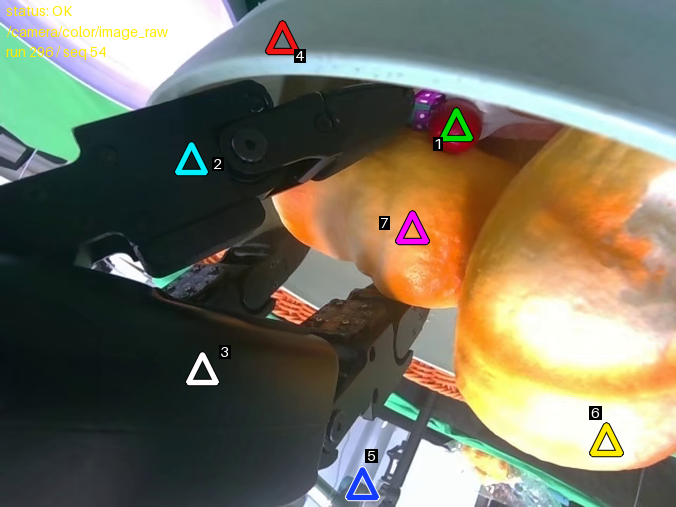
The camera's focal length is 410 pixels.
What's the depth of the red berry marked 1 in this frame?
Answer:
Close to 10.2 centimeters.
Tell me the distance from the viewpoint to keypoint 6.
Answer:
8.4 centimeters from the camera.
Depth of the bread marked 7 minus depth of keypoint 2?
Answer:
Approximately 3.1 centimeters.
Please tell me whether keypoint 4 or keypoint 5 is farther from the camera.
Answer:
Keypoint 5 is further away.
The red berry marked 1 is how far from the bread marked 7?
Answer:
The distance is about 2.8 centimeters.
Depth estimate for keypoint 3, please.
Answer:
Roughly 6.1 centimeters from the viewpoint.
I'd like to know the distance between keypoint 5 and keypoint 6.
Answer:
I'd say 153.9 centimeters.
